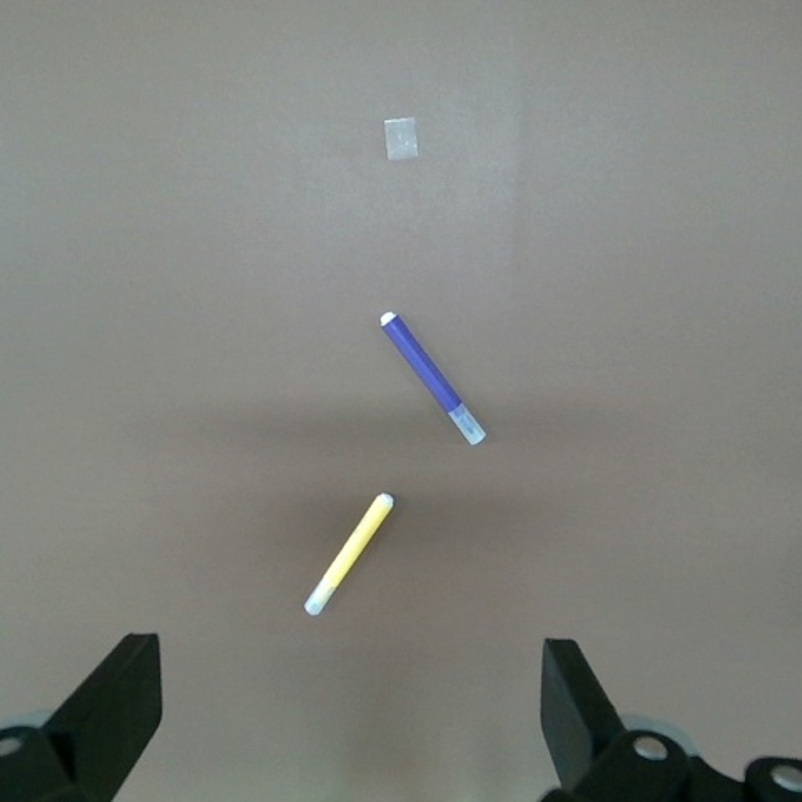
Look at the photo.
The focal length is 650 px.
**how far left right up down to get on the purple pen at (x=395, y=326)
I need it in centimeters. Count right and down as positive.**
[1.0, -9.6]

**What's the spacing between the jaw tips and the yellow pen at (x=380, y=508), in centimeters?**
40.0

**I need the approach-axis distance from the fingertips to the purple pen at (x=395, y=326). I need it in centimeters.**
37.9

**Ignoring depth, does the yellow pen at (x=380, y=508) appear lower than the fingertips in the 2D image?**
no

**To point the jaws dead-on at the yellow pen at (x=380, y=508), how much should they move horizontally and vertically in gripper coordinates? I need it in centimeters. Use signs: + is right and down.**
[-0.3, 6.0]

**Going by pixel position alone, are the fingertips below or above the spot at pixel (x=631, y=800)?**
above

